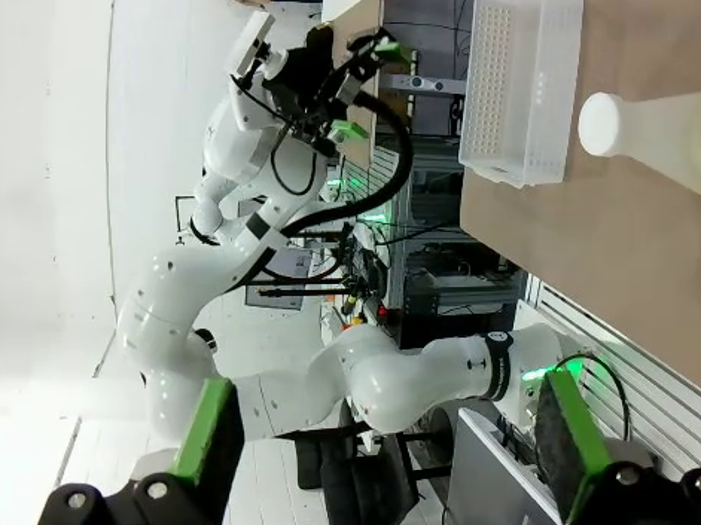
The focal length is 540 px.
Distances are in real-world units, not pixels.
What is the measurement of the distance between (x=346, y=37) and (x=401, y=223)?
2.596 feet

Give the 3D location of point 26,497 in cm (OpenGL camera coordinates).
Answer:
(-190.5, -139.2, -255.8)

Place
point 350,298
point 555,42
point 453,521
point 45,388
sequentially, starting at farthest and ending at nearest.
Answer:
1. point 45,388
2. point 350,298
3. point 453,521
4. point 555,42

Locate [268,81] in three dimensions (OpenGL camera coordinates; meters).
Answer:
(-0.090, 0.196, -0.559)

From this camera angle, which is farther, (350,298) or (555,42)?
(350,298)

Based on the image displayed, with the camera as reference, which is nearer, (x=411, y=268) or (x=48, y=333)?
(x=411, y=268)

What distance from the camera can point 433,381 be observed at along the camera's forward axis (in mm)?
844

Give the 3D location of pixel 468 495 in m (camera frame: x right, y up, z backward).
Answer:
(0.269, -0.545, -1.155)

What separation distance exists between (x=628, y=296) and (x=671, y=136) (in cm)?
26.6

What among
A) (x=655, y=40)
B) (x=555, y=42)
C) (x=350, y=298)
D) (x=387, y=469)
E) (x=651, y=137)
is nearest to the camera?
(x=651, y=137)

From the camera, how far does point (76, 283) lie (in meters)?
4.650

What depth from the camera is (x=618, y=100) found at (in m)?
0.381

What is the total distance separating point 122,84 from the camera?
14.188ft

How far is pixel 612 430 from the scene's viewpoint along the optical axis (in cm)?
78.4

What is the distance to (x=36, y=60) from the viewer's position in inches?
157.43

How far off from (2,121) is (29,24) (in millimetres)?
899

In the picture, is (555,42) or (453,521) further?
(453,521)

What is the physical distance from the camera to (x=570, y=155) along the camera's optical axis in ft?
2.271

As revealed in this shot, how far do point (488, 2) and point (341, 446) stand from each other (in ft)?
9.746

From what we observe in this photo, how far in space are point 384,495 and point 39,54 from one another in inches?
175.15

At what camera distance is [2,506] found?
2423 mm

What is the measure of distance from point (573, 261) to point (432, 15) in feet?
10.226

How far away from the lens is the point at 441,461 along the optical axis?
319.9 cm
